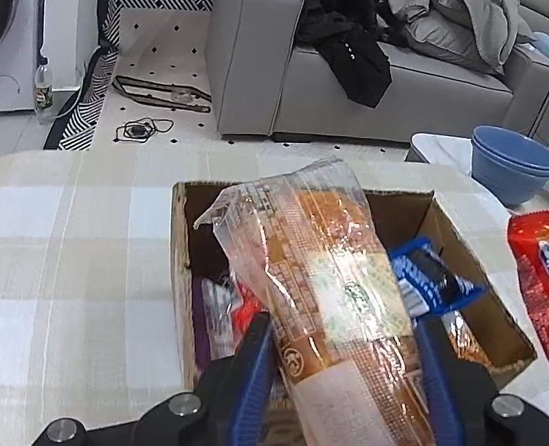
- How far apart are the surface at (x=29, y=341) and the surface at (x=302, y=17) in real space, point to point? Answer in feet. Digits only.
= 5.1
- Work out how far the surface at (x=104, y=122) is from the camera's viewpoint. Answer in feet. Digits only.
= 5.6
- Please identify which of the surface at (x=37, y=88) and the surface at (x=7, y=262) is nearest the camera.
= surface at (x=7, y=262)
- Tell me how much more distant the surface at (x=290, y=21) is than the surface at (x=126, y=412). Answer in feet. Digits only.
= 3.8
